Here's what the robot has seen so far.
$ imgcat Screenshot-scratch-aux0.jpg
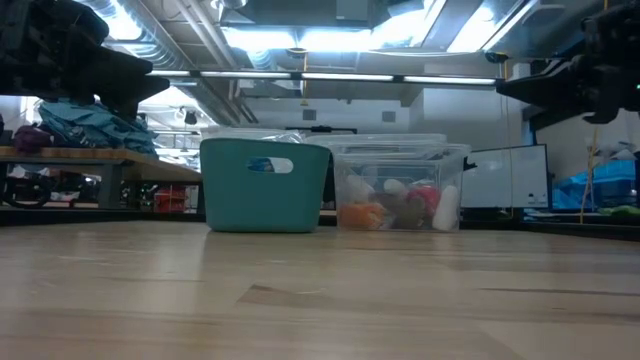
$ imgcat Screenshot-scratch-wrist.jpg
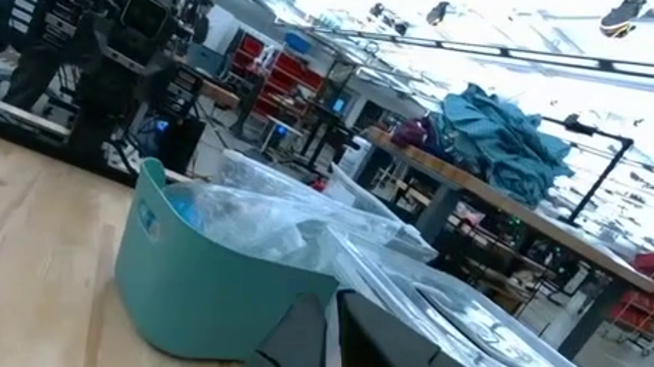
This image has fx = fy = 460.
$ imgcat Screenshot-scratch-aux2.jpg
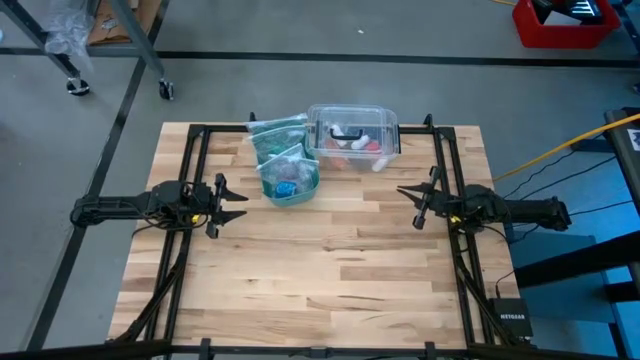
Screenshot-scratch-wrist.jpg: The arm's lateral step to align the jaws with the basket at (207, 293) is 2.8 inches to the left.
